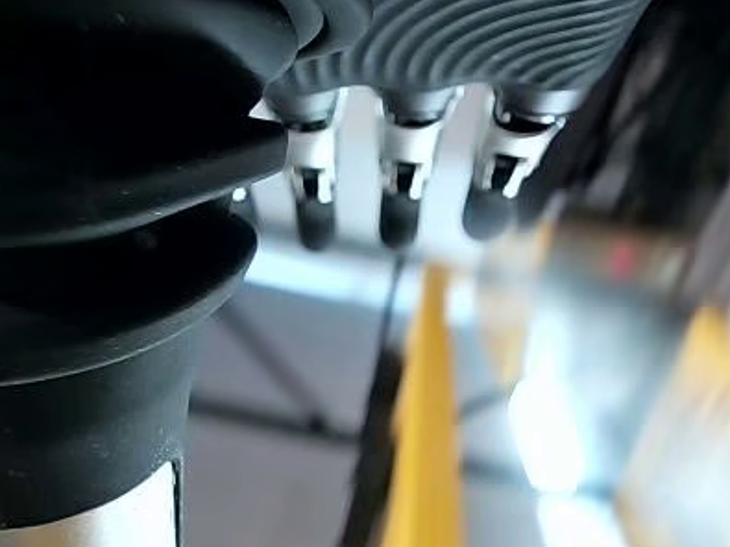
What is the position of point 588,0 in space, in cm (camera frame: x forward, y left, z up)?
(8.5, -3.2, 3.9)

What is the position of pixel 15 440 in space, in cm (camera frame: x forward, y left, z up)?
(6.4, 4.2, -2.0)

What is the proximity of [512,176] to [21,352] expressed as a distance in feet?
0.469

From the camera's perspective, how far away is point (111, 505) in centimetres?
7.5

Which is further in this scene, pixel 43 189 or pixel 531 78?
pixel 531 78

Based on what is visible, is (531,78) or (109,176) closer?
(109,176)

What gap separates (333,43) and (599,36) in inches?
1.87

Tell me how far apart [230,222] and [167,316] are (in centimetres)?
1.7

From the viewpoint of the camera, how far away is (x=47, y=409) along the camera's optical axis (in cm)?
6.3

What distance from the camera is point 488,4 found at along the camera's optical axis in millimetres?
81

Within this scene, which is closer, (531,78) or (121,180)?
(121,180)

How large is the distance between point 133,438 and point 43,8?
0.052 meters

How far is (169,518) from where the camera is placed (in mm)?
88

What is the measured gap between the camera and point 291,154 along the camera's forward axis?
5.93 inches

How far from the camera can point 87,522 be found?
2.90 inches

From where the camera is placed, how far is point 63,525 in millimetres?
72

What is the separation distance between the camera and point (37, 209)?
0.049 meters

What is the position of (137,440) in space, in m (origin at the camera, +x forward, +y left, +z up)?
(0.073, 0.031, -0.023)

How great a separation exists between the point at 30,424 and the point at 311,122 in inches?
3.93

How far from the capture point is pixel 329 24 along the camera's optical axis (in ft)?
0.224
